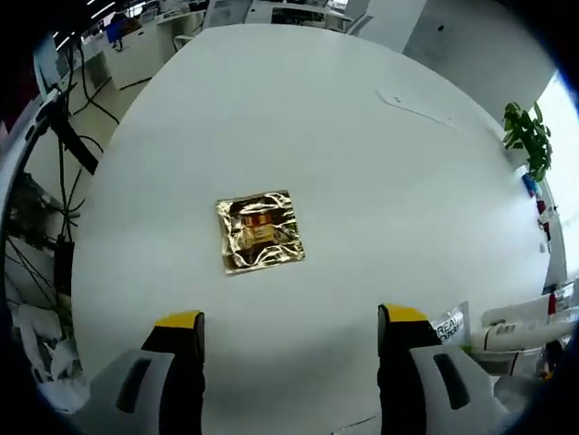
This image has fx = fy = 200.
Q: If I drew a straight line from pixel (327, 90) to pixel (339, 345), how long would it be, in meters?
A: 0.335 meters
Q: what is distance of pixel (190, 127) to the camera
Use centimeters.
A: 20.0 centimeters
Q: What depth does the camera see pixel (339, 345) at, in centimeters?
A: 13.0 centimeters
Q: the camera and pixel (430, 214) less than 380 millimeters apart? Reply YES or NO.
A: YES
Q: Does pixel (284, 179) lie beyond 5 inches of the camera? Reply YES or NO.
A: YES
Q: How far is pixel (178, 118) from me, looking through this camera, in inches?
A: 8.1 inches
